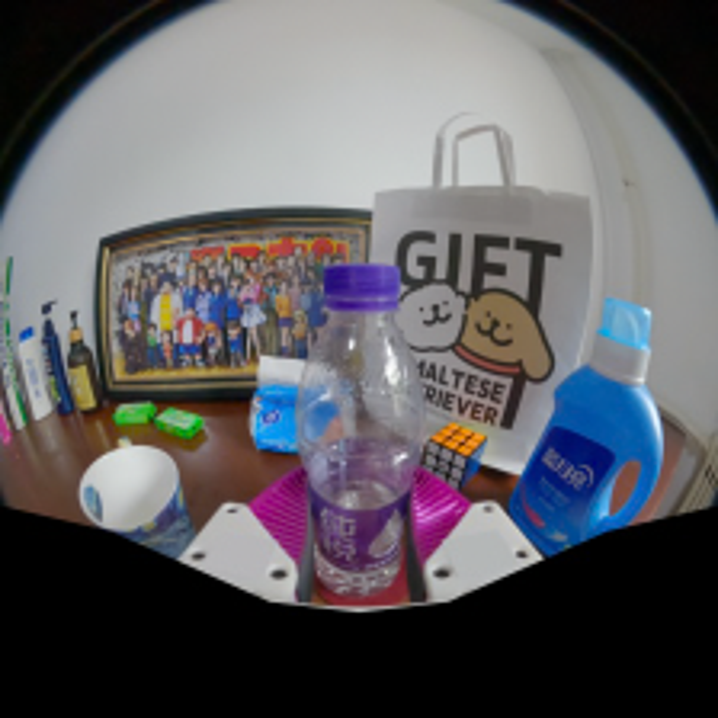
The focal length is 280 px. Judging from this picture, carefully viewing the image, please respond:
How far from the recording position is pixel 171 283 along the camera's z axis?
1.368 feet

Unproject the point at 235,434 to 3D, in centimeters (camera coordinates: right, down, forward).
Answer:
(-18.6, 11.4, 37.7)

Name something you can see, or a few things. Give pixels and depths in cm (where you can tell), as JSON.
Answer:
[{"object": "colour cube", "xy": [450, 456], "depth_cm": 27.9}, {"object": "brown table", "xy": [65, 482]}, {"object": "white gift bag", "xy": [498, 274], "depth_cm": 26.7}, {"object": "white round container", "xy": [136, 498]}, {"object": "blue detergent bottle", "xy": [594, 450]}, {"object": "clear water bottle", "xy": [360, 402]}]

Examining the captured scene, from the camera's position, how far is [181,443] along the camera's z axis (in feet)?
1.09

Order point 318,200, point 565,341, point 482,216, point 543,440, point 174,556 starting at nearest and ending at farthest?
1. point 174,556
2. point 543,440
3. point 565,341
4. point 482,216
5. point 318,200

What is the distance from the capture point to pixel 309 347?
498 mm

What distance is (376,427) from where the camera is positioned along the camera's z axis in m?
0.10

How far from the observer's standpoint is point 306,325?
49.2 cm

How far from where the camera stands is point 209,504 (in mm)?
243

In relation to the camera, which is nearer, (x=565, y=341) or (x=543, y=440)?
(x=543, y=440)

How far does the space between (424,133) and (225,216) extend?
1.633 ft

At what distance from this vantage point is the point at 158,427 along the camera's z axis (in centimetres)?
35.1

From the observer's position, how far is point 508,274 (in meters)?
0.26

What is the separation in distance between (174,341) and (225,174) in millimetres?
351

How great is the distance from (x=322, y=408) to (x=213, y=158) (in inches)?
24.09

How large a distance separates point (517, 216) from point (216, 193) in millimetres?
532

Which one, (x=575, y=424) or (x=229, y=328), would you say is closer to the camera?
(x=575, y=424)

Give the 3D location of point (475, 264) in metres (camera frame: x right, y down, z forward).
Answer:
(0.129, -0.104, 0.283)
